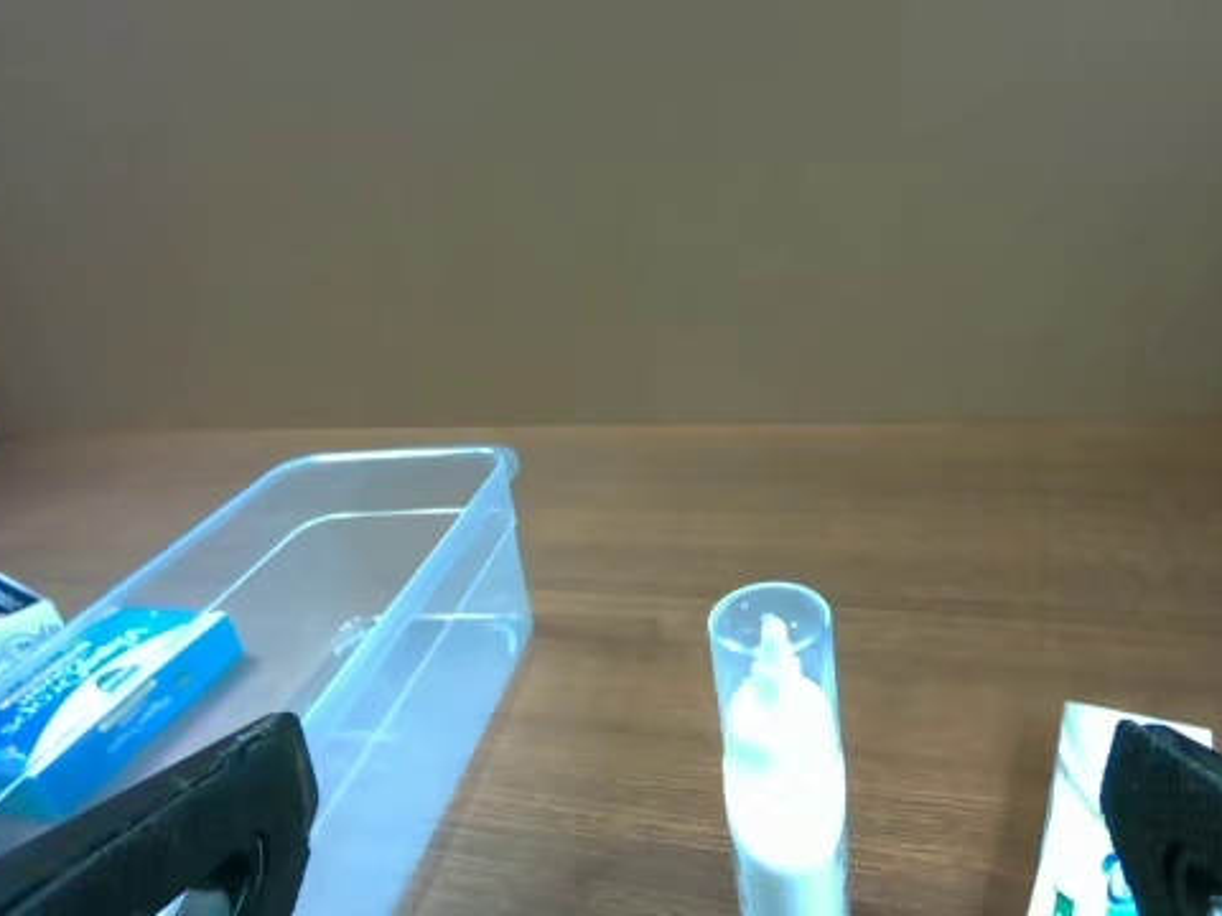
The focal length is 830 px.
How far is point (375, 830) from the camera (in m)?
0.283
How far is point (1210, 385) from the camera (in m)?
0.547
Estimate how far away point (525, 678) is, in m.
0.393
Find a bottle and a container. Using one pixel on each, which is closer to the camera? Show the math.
Bottle: pixel (770, 619), depth ≈ 19.3 cm
Container: pixel (357, 563), depth ≈ 42.9 cm
Compare the depths: 19.3 < 42.9
Closer: bottle
